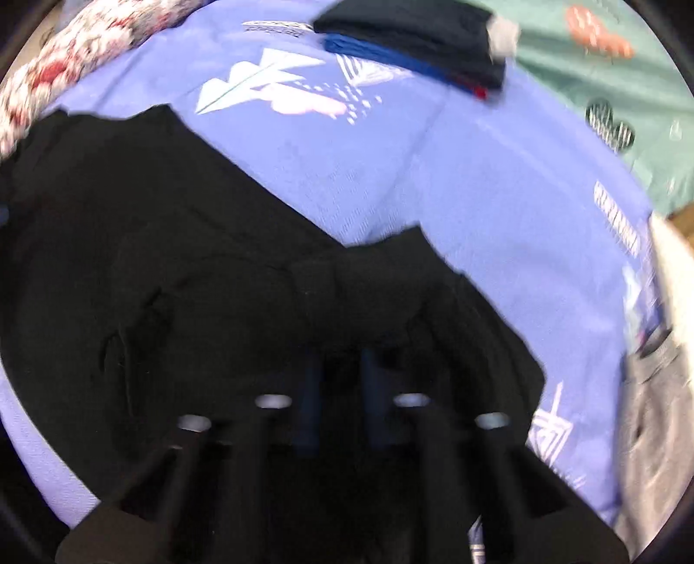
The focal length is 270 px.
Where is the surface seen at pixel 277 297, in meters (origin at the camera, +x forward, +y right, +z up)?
(0.146, -0.036, -0.008)

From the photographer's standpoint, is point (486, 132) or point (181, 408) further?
point (486, 132)

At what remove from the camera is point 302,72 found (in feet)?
0.795

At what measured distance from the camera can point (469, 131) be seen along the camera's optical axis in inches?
9.21

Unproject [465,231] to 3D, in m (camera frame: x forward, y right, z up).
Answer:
(0.191, 0.095, 0.040)

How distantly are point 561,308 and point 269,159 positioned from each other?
0.284 m

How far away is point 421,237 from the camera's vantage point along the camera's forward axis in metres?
0.177

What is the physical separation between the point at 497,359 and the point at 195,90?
1.268ft

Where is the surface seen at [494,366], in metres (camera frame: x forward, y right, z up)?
(0.135, 0.089, -0.049)

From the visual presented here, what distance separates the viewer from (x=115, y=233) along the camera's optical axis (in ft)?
0.474

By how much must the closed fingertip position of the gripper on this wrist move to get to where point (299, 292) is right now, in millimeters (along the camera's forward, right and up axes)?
(18, -26, 31)

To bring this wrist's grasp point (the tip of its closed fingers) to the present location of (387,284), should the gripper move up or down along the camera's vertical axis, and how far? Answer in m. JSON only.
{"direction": "up", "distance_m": 0.036}

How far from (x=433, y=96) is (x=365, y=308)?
0.271 metres

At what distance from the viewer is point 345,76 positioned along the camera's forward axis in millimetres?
245

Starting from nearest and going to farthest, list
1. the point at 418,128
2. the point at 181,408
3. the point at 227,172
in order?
the point at 181,408
the point at 227,172
the point at 418,128

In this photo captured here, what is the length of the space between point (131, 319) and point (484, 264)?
0.248 m

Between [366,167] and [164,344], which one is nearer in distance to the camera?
[164,344]

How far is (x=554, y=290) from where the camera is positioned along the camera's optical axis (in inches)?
7.43

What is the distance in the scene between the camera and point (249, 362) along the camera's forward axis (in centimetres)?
13.1

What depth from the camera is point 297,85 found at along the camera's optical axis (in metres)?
0.232

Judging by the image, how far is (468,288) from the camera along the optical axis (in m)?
0.160

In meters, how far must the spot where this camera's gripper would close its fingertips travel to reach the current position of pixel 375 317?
0.029

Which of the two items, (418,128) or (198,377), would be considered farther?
(418,128)

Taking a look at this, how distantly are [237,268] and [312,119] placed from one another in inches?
6.29

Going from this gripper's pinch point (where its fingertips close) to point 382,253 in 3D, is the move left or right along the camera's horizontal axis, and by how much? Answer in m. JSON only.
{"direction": "right", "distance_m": 0.023}

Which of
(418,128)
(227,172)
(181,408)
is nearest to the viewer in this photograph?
(181,408)
